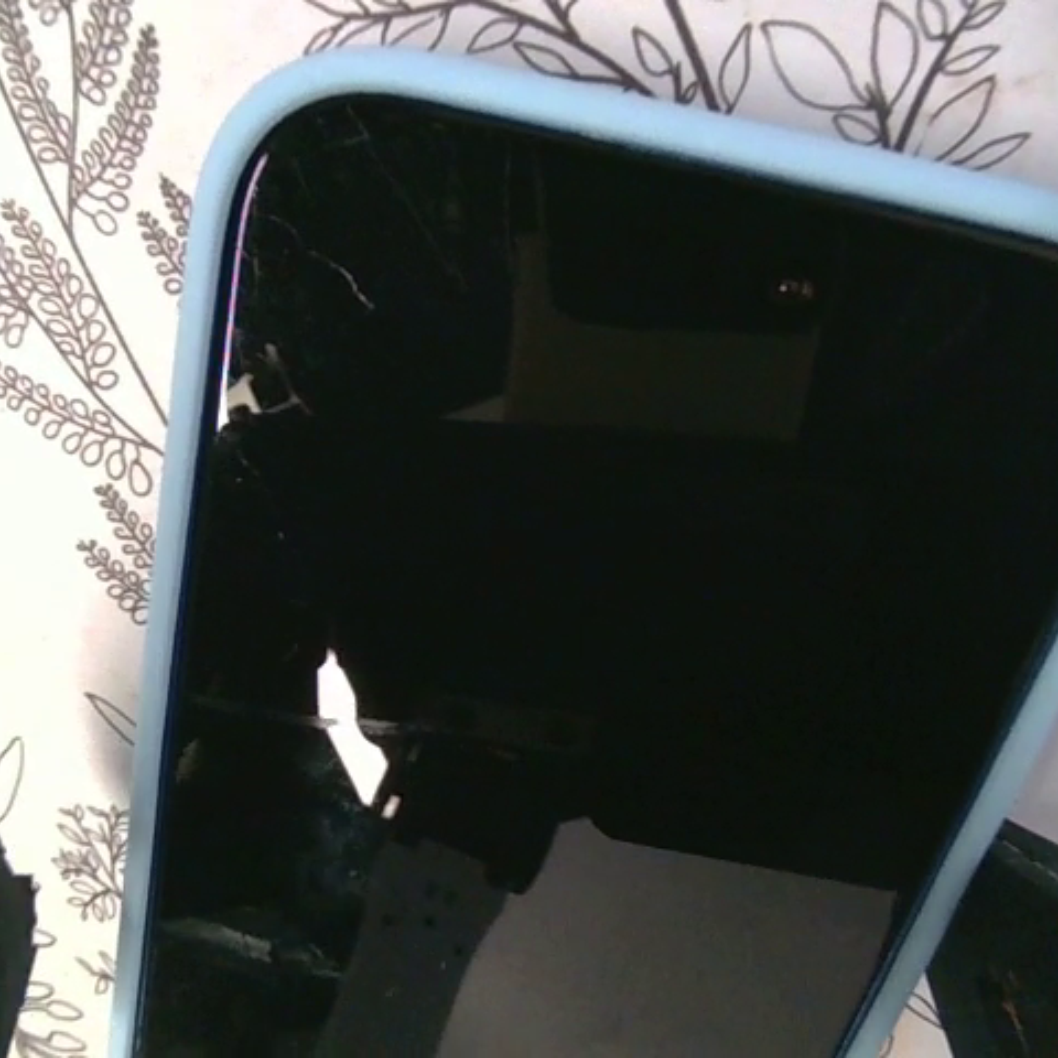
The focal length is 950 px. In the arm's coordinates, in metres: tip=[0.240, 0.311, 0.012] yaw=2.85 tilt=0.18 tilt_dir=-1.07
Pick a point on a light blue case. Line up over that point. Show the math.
Light blue case: pixel (713, 142)
Where the gripper would land: (480, 869)
Error right in the image ~ 0.019 m
Error up in the image ~ 0.067 m
Image right, in the arm's axes = (cos(yaw), sin(yaw)) = (cos(2.85), sin(2.85)) = (-0.958, 0.287)
Image up, in the arm's axes = (-sin(yaw), cos(yaw)) = (-0.287, -0.958)
Move = error right * image right + error up * image up = 0.019 * (-0.958, 0.287) + 0.067 * (-0.287, -0.958) = (-0.037, -0.059) m
New position = tip + move = (0.240, 0.311) + (-0.037, -0.059) = (0.203, 0.252) m
Distance to move = sqrt((-0.037)**2 + (-0.059)**2) = 0.070 m
Lined up already (within 0.02 m)? 0.070 >= 0.02, so no
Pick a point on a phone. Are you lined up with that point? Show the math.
Phone: pixel (668, 552)
Where the gripper would land: (480, 869)
Error right in the image ~ 0.017 m
Error up in the image ~ 0.034 m
Image right, in the arm's axes = (cos(yaw), sin(yaw)) = (cos(2.85), sin(2.85)) = (-0.958, 0.287)
Image up, in the arm's axes = (-sin(yaw), cos(yaw)) = (-0.287, -0.958)
Move = error right * image right + error up * image up = 0.017 * (-0.958, 0.287) + 0.034 * (-0.287, -0.958) = (-0.026, -0.028) m
New position = tip + move = (0.240, 0.311) + (-0.026, -0.028) = (0.214, 0.283) m
Distance to move = sqrt((-0.026)**2 + (-0.028)**2) = 0.038 m
Lined up (within 0.02 m)? 0.038 >= 0.02, so no
